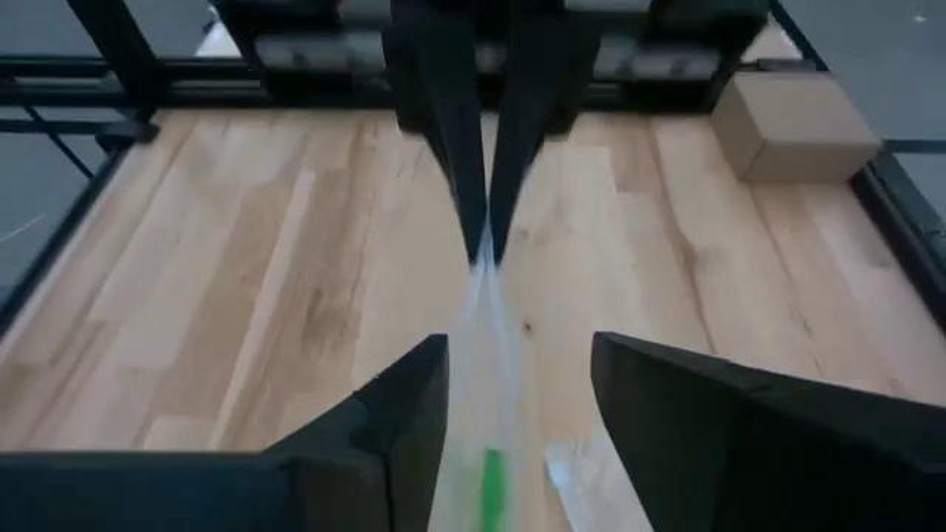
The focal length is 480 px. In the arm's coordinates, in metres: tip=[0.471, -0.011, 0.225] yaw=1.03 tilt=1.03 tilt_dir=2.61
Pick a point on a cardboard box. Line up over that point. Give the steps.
Cardboard box: at (793, 132)
Spot straight below the gripper: below the picture
Offset right in the picture ~ 0.274 m
Offset up in the picture ~ 0.314 m
Picture right, in the arm's axes = (cos(yaw), sin(yaw)) = (cos(1.03), sin(1.03)) = (0.515, 0.857)
Picture up, in the arm's axes = (-sin(yaw), cos(yaw)) = (-0.857, 0.515)
Move = offset right * picture right + offset up * picture up = 0.274 * (0.515, 0.857) + 0.314 * (-0.857, 0.515) = (-0.128, 0.397) m
New position = tip + move = (0.471, -0.011) + (-0.128, 0.397) = (0.343, 0.386) m
Length of the move = sqrt((-0.128)**2 + 0.397**2) = 0.417 m
Lined up before the move (within 0.02 m)? 0.417 >= 0.02, so no
